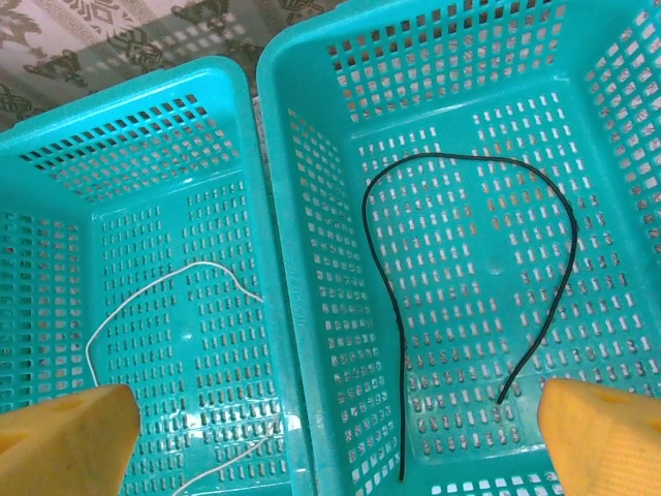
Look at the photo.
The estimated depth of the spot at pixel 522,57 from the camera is 309 millimeters.
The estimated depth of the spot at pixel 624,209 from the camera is 289 millimeters.
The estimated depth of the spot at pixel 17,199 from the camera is 350 millimeters.
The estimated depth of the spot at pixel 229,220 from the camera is 373 millimeters.
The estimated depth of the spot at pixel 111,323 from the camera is 379 millimeters.
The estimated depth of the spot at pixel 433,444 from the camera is 292 millimeters.
